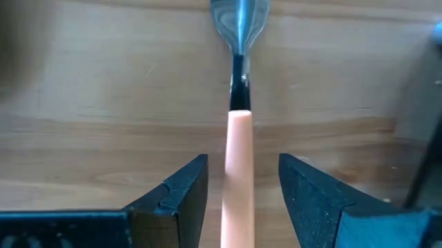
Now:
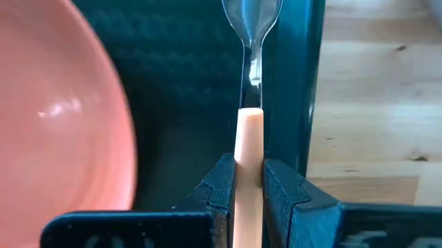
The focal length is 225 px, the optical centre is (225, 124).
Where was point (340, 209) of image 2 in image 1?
on the gripper
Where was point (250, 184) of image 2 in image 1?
moved
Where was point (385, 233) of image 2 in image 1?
on the gripper
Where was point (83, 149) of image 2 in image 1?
out of view
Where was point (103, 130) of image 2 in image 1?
out of view
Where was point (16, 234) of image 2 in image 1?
out of view
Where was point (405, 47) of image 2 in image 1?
out of view
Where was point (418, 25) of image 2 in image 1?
out of view
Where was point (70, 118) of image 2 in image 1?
out of view
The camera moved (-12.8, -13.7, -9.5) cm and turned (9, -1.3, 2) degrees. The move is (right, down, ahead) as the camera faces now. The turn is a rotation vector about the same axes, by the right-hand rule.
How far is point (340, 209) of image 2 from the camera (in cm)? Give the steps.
In image 1: it moves with the camera, so can't triangulate
Depth by eye ≈ 4.1 cm
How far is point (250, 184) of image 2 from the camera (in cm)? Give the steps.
In image 1: it moved, so can't triangulate
Depth by eye ≈ 9.2 cm
